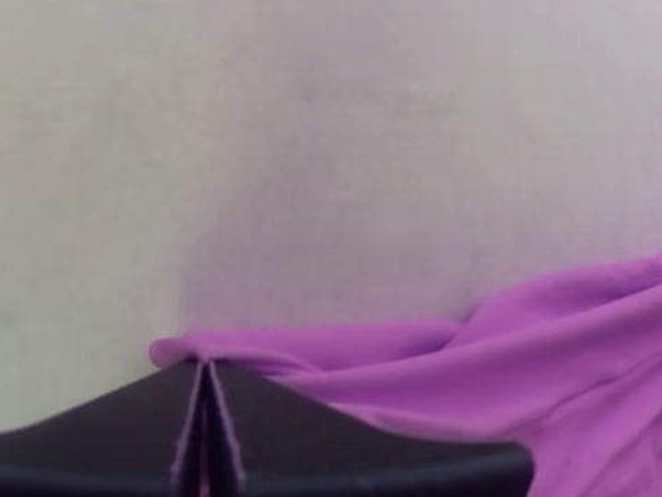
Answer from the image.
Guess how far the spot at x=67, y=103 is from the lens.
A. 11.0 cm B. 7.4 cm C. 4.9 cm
A
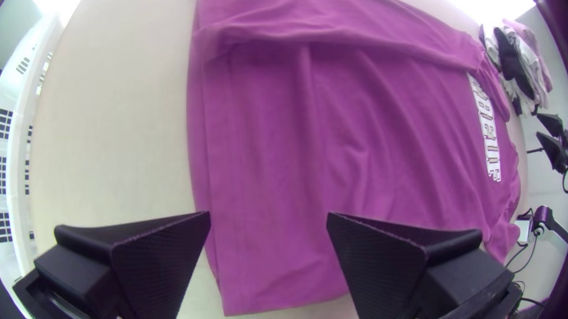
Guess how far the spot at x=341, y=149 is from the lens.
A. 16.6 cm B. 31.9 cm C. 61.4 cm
A
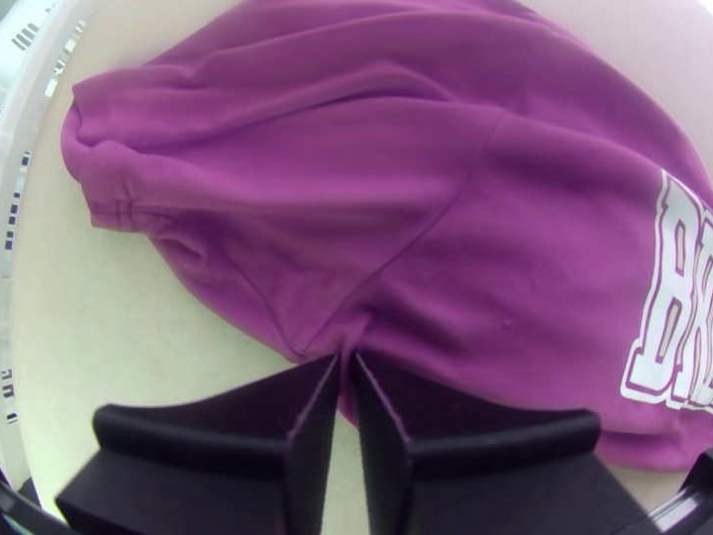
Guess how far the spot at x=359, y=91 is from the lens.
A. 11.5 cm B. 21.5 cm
A
